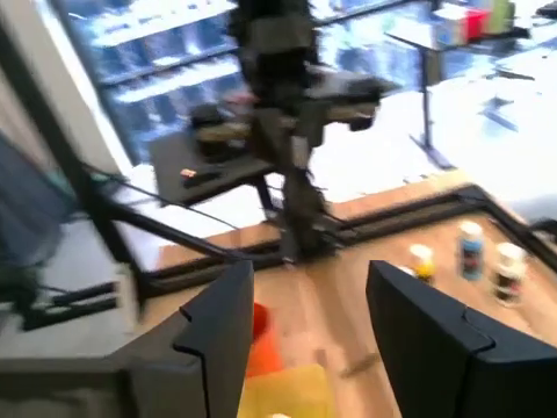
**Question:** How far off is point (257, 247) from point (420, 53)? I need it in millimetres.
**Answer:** 2067 mm or so.

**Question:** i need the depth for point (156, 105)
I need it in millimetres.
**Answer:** 3594 mm, roughly.

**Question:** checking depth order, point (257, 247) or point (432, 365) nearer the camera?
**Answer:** Point (432, 365) is nearer.

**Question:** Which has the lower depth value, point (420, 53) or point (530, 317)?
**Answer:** That would be point (530, 317).

